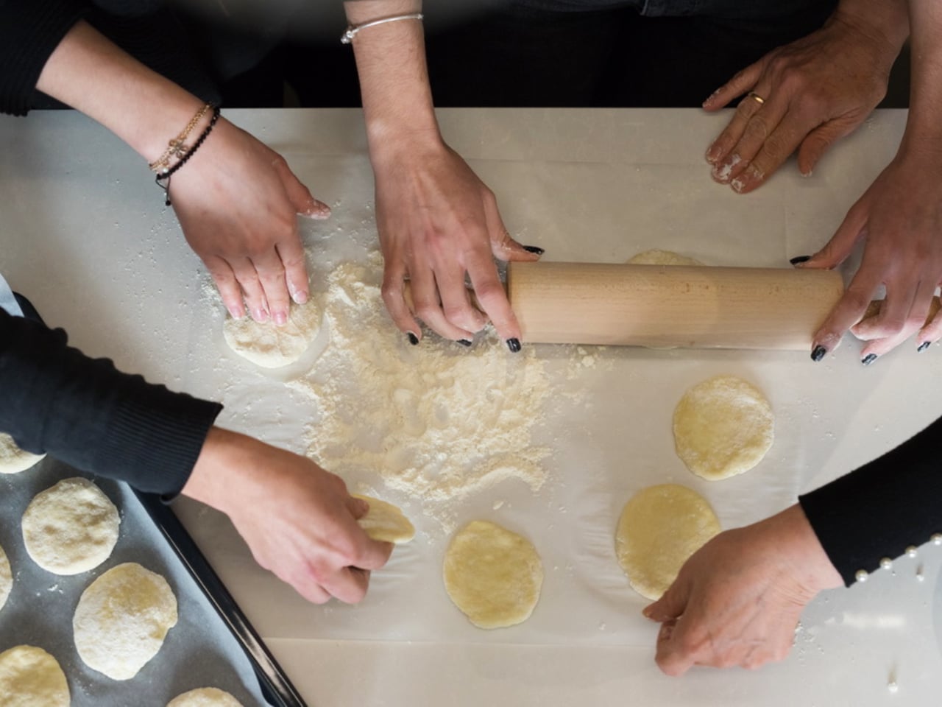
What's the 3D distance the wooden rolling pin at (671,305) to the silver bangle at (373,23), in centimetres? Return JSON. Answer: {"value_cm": 30.5}
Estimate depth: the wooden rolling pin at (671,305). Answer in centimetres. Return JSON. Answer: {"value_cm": 88.9}
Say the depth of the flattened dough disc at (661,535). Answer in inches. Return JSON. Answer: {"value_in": 34.4}
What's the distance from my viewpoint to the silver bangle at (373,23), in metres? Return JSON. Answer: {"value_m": 0.891}
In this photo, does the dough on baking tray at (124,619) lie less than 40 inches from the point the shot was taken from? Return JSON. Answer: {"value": true}
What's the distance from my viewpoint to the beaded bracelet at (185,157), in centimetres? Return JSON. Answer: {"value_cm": 88.8}
